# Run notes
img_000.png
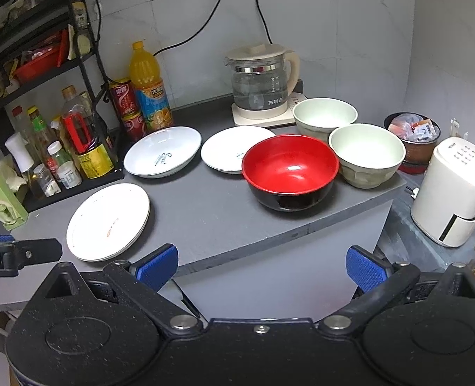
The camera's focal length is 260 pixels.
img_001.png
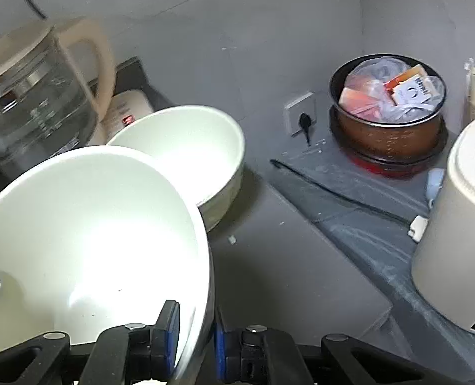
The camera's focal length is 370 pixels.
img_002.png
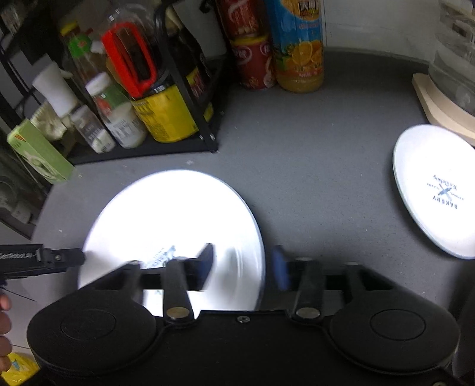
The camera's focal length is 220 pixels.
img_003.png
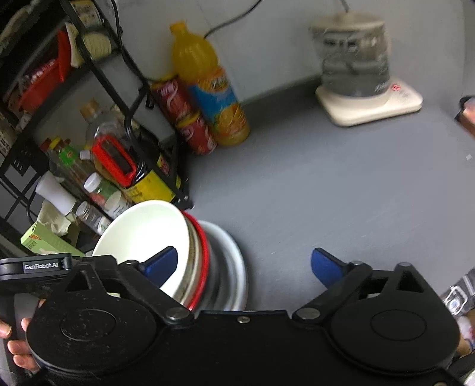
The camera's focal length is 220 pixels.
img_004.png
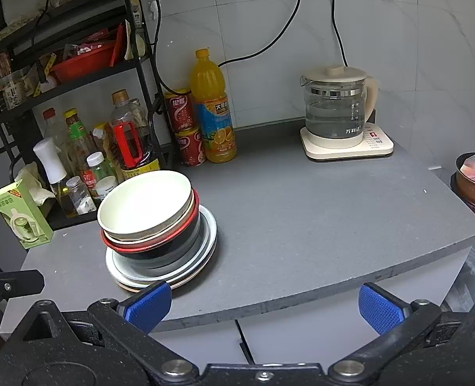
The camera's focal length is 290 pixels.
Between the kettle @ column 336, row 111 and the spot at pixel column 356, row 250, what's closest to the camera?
spot at pixel column 356, row 250
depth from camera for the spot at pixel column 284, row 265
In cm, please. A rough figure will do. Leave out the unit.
44
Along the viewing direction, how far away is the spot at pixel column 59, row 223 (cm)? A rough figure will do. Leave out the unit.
63
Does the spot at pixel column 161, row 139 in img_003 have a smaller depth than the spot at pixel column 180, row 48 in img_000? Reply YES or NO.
YES.
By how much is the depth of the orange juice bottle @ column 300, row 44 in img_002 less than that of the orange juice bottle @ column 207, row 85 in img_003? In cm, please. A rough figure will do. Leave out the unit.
13
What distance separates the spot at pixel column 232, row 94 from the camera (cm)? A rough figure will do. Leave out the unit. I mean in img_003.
41
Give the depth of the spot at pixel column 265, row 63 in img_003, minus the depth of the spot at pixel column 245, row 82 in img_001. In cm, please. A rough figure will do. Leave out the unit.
-30
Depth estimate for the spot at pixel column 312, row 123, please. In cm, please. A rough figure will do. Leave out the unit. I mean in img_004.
66
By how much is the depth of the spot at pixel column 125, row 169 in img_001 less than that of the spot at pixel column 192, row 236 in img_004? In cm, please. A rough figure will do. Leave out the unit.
27
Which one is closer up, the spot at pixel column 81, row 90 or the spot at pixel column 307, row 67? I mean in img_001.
spot at pixel column 81, row 90
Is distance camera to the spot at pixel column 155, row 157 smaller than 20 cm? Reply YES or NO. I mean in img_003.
NO.
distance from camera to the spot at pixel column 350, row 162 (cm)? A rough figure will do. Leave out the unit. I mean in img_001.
72
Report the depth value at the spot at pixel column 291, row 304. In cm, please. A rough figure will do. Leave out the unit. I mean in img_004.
41
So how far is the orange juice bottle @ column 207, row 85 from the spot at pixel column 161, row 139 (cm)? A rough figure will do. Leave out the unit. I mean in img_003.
22
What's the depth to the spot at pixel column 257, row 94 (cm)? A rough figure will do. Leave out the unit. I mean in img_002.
34
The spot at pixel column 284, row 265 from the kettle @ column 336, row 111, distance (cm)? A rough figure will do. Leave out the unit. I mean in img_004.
37
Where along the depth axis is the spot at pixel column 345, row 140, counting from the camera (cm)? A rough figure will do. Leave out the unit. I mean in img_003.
37
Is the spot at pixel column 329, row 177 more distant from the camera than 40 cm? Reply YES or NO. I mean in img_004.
YES.
